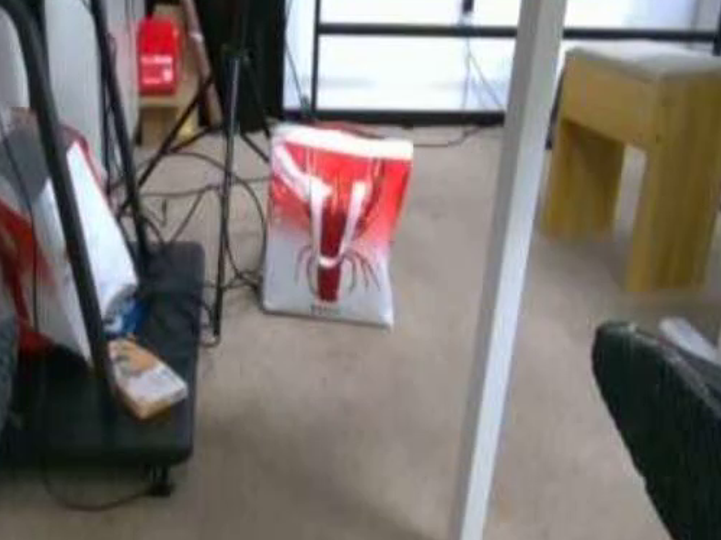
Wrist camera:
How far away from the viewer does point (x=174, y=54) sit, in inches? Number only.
96.8

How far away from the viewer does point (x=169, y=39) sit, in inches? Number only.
96.8

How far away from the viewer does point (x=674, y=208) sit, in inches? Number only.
71.4

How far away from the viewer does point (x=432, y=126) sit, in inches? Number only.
119.6

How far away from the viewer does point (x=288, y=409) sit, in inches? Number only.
49.9

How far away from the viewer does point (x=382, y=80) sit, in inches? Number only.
115.7

